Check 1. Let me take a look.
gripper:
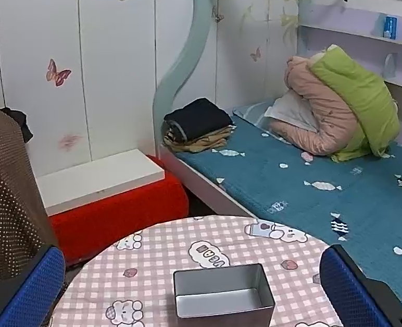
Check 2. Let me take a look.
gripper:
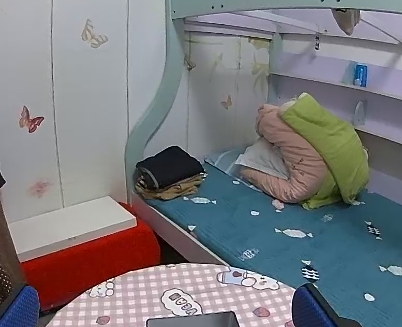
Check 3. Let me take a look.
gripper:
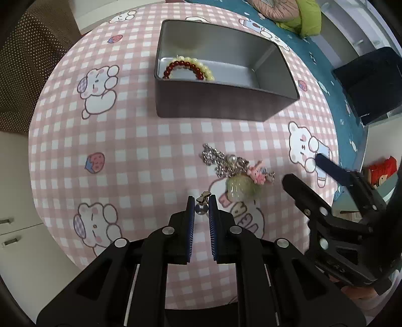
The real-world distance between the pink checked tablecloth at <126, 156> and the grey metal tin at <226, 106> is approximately 0.1m.
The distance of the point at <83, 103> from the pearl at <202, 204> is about 0.2m.
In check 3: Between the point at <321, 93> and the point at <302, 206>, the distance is 0.3m.
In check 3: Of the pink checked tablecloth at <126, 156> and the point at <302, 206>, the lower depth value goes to the point at <302, 206>.
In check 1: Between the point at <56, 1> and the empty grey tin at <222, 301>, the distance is 1.4m.
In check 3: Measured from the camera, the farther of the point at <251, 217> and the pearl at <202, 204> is the point at <251, 217>.
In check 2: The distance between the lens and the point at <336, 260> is 1.2m.
